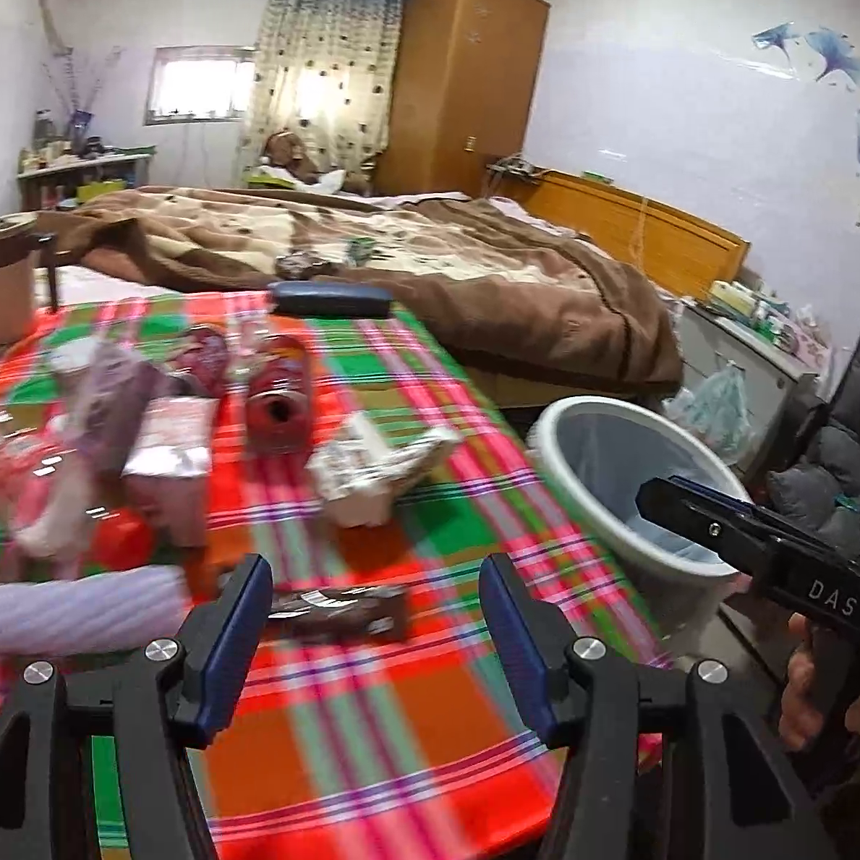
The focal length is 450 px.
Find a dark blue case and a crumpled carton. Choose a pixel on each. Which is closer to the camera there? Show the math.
Dark blue case: pixel (330, 299), depth ≈ 48.2 cm
Crumpled carton: pixel (377, 468), depth ≈ 23.2 cm
Depths: 23.2 < 48.2
Answer: crumpled carton
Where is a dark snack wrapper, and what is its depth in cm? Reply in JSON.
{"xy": [341, 609], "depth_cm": 19.3}
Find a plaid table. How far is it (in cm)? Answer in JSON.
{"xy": [312, 735], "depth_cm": 14.8}
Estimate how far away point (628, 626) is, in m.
0.21
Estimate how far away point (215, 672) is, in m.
0.07
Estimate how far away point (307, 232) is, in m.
1.17
